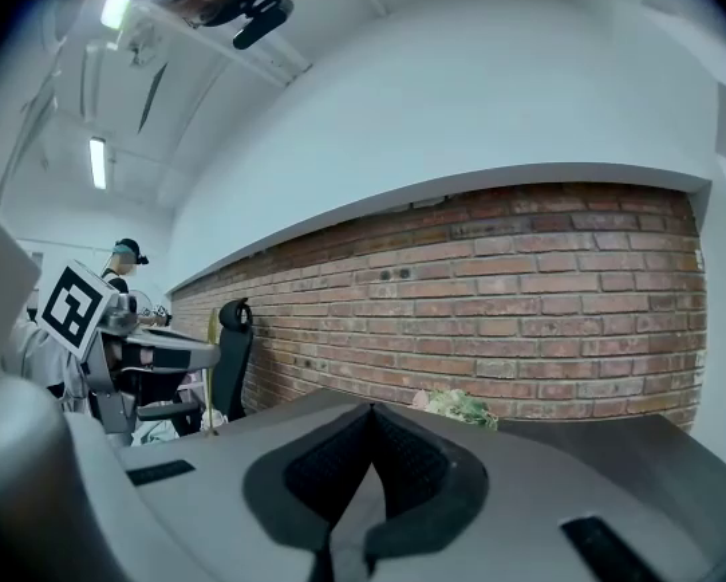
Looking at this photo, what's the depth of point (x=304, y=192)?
About 29.8 inches.
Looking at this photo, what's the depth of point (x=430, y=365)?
About 22.3 inches.
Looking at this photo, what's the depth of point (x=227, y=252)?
About 44.3 inches.
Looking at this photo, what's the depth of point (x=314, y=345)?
About 32.9 inches.
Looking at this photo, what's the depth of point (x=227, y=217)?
About 46.7 inches.
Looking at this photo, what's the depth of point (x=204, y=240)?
About 56.9 inches.
